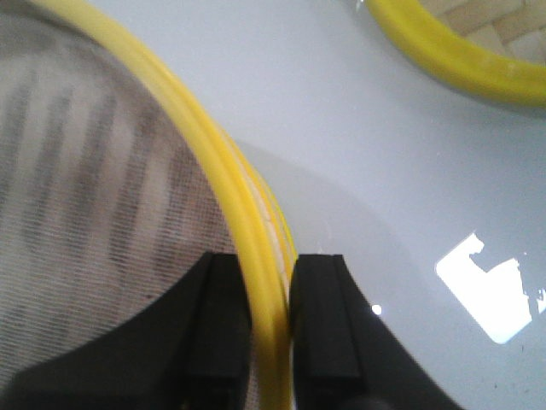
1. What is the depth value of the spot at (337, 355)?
7.4 centimeters.
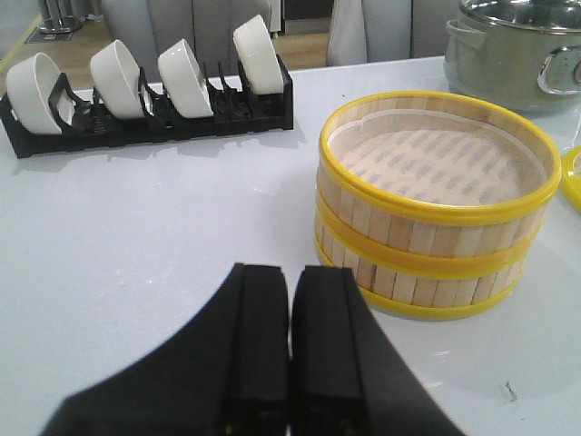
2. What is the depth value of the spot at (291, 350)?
8.9 centimeters.
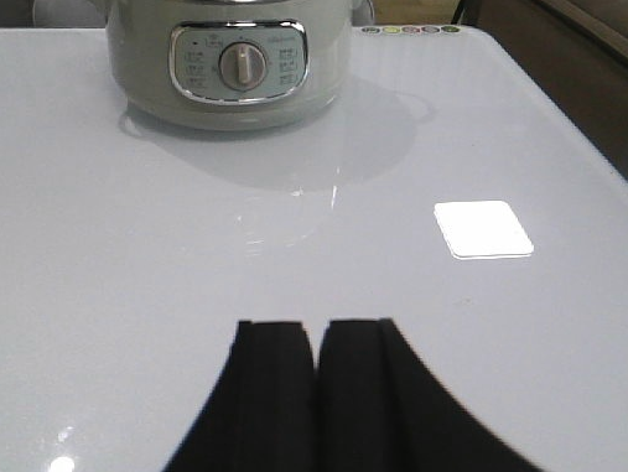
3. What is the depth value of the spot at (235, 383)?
9.7 centimeters.
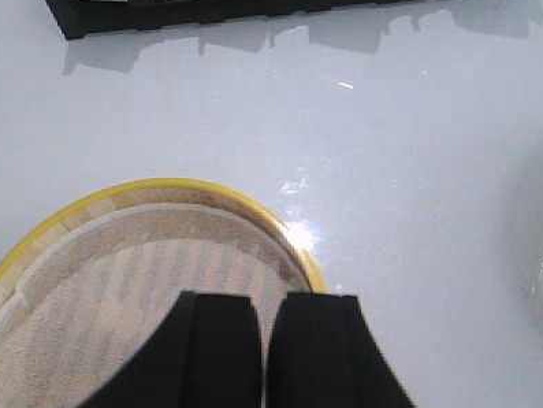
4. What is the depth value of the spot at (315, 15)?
58.3 centimeters.
